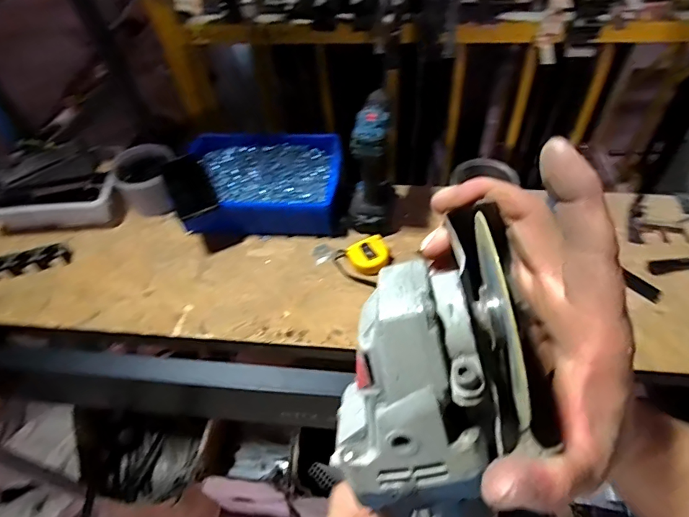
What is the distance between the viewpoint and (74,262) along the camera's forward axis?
0.877 metres

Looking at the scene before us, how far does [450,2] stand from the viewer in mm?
803

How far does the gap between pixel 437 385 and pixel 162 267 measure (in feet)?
2.504

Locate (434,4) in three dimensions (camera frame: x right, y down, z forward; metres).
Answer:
(0.157, -0.443, 0.819)

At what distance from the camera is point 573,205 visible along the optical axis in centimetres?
19.3

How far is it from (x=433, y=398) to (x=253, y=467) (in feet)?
3.596

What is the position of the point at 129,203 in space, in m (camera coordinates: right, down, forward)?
(-0.424, -0.108, 0.945)

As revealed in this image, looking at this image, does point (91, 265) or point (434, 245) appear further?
point (91, 265)

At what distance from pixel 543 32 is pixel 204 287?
2.516ft

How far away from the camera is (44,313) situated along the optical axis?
809 mm

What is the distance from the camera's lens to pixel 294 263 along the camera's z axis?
0.845 metres

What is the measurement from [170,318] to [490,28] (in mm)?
783

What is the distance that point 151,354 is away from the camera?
72.8cm

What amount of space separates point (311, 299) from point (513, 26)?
62.6 cm

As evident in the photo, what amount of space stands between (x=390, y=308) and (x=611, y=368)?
0.333ft

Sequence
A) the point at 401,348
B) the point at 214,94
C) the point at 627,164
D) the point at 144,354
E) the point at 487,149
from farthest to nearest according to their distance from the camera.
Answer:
the point at 487,149 > the point at 627,164 > the point at 214,94 > the point at 144,354 > the point at 401,348

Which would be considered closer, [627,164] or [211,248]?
[211,248]

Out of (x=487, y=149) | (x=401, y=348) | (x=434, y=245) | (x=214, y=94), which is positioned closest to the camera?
(x=401, y=348)

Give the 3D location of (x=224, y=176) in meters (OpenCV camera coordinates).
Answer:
(-0.227, -0.155, 0.899)

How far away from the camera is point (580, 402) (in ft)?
0.661

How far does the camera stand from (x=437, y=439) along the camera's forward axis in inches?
7.74

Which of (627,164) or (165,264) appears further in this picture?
(627,164)

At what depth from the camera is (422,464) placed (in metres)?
0.203
